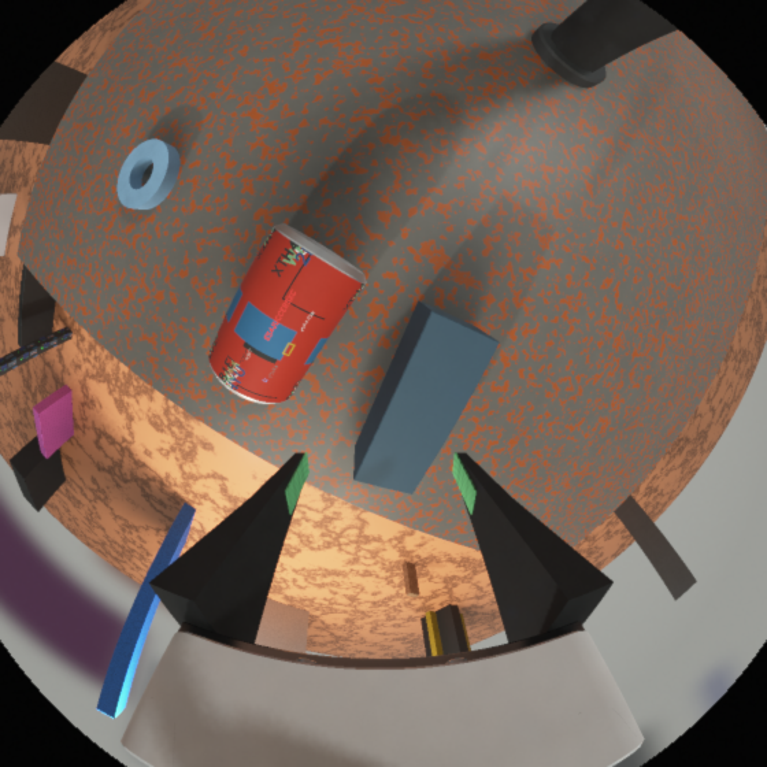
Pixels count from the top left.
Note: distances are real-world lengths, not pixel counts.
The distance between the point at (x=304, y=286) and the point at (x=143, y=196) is 20.0 cm.
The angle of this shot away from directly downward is 24°.
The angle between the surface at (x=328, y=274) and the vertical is 66°.
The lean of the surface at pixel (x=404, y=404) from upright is 90°.
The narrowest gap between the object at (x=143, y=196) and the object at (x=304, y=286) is 13.3 cm.
